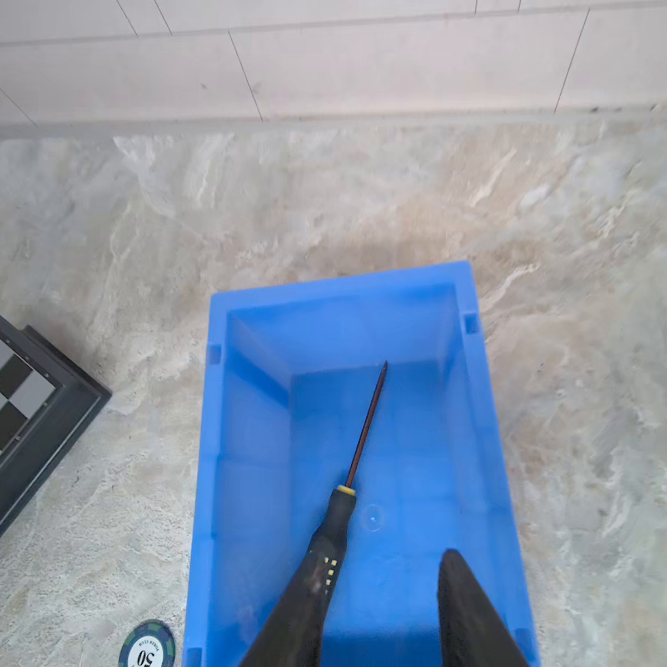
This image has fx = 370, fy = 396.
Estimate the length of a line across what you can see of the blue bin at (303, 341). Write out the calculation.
Real span ≈ 15.2 cm
Edges: (198, 469), (503, 463)
Span in the image = √((503 − 198)² + (469 − 463)²) = 305 px
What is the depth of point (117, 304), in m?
0.370
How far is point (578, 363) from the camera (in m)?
0.295
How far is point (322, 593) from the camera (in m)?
0.085
